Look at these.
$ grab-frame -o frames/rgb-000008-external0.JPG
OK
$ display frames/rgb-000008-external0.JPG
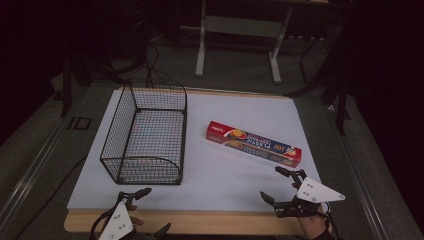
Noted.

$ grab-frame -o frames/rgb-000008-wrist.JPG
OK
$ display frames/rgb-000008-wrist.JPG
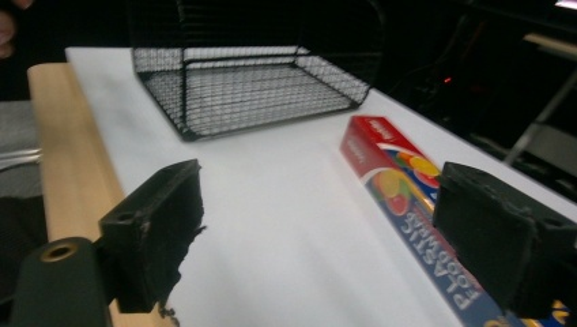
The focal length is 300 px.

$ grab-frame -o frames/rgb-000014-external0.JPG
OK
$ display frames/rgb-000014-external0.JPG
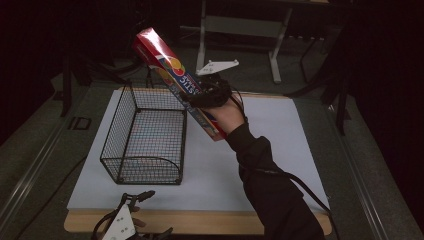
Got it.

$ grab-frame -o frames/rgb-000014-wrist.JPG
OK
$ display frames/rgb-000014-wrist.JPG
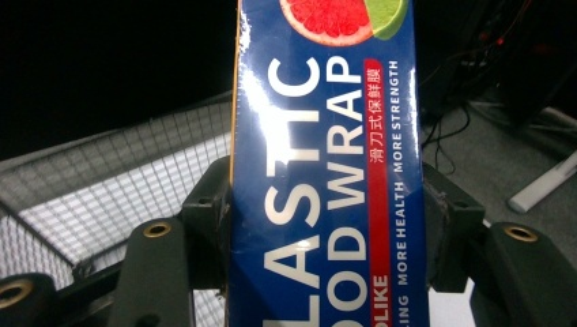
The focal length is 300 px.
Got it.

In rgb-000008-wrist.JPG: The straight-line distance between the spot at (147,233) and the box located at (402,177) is 27.1cm.
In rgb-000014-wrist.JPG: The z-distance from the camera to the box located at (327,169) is 7.3cm.
